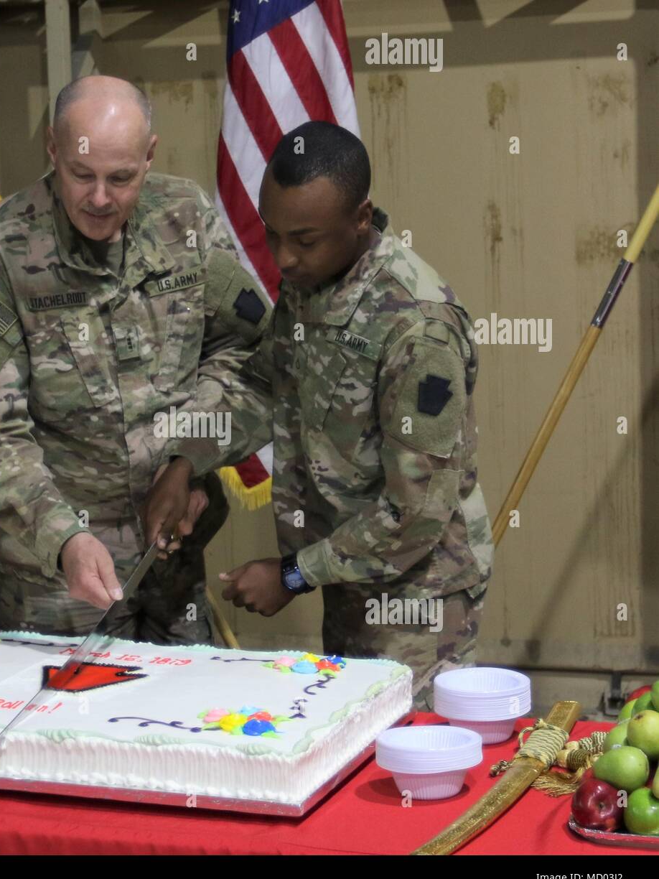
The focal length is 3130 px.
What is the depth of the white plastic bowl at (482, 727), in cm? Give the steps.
Edge pixels: (445, 719), (518, 719)
True span ~ 9.9 cm
Span in pixels = 518 - 445 = 73 px
Distance = focal length * true span / span in pixels = 3130 * 9.9 / 73 = 424.5 cm
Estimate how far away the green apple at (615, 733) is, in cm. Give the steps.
Edge pixels: (628, 719), (603, 752)
True span ~ 5.3 cm
Span in pixels = sqrt((628 - 603)**2 + (752 - 719)**2) = 41 px
Distance = focal length * true span / span in pixels = 3130 * 5.3 / 41 = 404.6 cm
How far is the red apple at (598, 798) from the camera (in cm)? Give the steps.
Edge pixels: (591, 771), (591, 829)
True span ~ 7.3 cm
Span in pixels = 829 - 771 = 58 px
Distance = focal length * true span / span in pixels = 3130 * 7.3 / 58 = 393.9 cm
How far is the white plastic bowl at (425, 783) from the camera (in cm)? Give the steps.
Edge pixels: (392, 777), (467, 773)
True span ~ 9.8 cm
Span in pixels = sqrt((467 - 392)**2 + (777 - 773)**2) = 75 px
Distance = focal length * true span / span in pixels = 3130 * 9.8 / 75 = 409.0 cm
